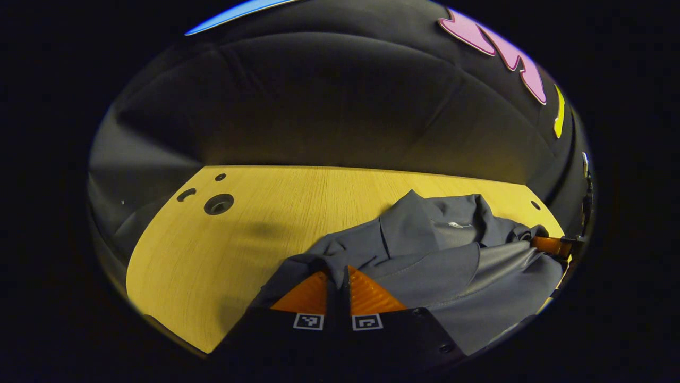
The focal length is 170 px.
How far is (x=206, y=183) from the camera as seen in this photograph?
255mm

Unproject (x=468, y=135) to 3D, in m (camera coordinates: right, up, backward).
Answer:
(0.230, 0.121, -0.221)

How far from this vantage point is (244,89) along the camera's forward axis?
0.164 m

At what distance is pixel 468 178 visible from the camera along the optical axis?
1.034 ft

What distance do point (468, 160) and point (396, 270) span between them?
0.297 metres

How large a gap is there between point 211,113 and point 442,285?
404 mm

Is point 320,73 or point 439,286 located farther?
point 320,73

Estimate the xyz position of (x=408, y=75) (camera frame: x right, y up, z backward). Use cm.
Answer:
(9.0, 17.6, -15.5)

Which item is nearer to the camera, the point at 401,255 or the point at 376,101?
the point at 401,255

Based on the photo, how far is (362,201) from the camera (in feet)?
0.796

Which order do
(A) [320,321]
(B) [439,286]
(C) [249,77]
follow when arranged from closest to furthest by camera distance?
(A) [320,321] < (B) [439,286] < (C) [249,77]

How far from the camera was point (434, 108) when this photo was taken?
0.633ft

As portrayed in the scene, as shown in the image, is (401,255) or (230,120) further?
(230,120)

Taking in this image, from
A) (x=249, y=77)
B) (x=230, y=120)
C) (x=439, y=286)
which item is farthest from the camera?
(x=230, y=120)

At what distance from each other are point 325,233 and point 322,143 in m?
0.160

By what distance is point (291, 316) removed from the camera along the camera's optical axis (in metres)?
0.062

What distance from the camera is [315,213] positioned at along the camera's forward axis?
22.0 cm

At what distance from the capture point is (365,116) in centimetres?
21.8

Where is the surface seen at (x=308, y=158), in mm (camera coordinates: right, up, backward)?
(-54, 74, -288)

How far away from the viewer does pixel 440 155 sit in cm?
27.2

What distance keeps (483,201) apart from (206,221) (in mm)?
442

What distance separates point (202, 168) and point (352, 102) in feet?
1.159

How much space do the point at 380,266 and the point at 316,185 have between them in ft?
0.549
